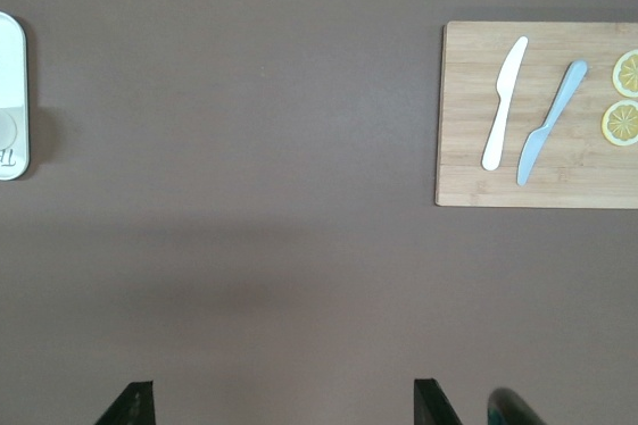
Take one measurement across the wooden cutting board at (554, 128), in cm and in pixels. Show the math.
True span: about 23.9 cm
Opposite edges: (554, 206), (556, 23)
Span in the image = sqrt((556 - 554)^2 + (206 - 23)^2) = 183 px
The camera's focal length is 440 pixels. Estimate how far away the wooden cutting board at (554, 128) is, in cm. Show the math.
Depth = focal length * true span / span in the image = 440 * 23.9 / 183 = 57.5 cm
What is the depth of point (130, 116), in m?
0.601
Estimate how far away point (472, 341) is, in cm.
63.8
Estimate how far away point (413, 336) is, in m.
0.638
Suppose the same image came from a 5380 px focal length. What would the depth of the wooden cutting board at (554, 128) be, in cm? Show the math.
Depth = focal length * true span / span in the image = 5380 * 23.9 / 183 = 702.6 cm
